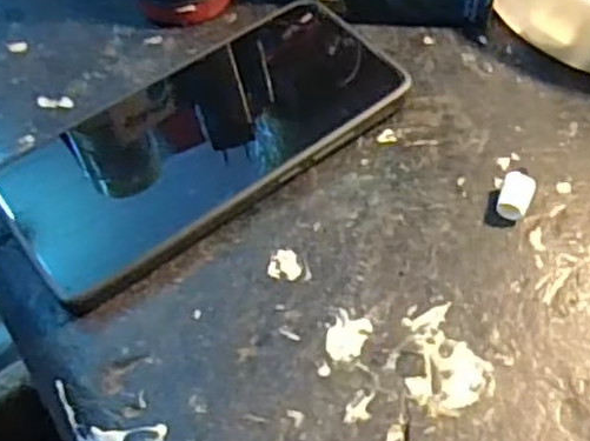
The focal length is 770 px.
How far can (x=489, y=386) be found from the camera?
252mm

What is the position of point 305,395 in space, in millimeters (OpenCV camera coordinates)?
(4, 56, 256)

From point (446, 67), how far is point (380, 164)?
0.07 m

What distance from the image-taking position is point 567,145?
30.9cm

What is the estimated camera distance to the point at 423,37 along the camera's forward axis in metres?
0.35

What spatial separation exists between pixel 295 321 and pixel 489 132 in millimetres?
115

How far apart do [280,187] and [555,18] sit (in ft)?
0.46

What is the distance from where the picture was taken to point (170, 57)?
35.5 centimetres

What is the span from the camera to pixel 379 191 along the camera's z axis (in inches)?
11.80

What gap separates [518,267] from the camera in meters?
0.28

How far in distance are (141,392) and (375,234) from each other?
9.7 centimetres

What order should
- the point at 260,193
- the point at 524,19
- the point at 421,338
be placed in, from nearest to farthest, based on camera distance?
the point at 421,338
the point at 260,193
the point at 524,19

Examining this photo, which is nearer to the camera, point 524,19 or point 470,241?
point 470,241

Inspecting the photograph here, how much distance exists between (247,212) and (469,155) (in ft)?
0.30

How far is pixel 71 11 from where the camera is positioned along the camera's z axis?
37.6 cm

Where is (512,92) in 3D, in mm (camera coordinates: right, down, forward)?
(95, -56, 327)

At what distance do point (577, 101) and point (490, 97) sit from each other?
3.8 centimetres

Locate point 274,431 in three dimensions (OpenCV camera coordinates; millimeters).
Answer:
(-6, 66, 250)

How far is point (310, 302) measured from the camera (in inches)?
10.84

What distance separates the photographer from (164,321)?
27.7cm

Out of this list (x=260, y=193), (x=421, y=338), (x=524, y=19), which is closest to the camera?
(x=421, y=338)
